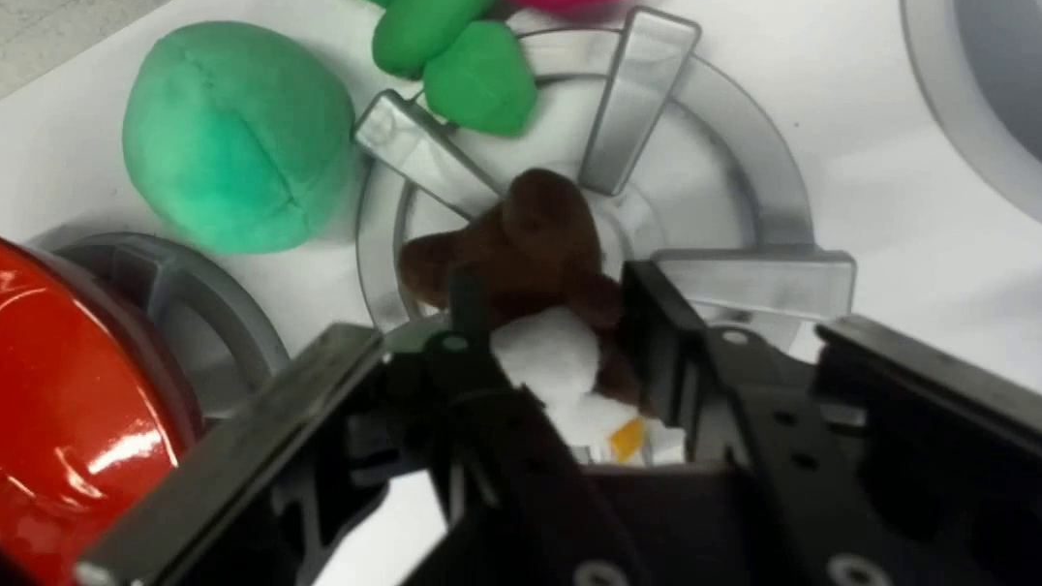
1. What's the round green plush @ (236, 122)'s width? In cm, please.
To fit around the round green plush @ (236, 122), the fingers should spread 6.3cm.
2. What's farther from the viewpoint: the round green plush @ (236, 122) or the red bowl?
Of the round green plush @ (236, 122) and the red bowl, the more distant from the viewpoint is the red bowl.
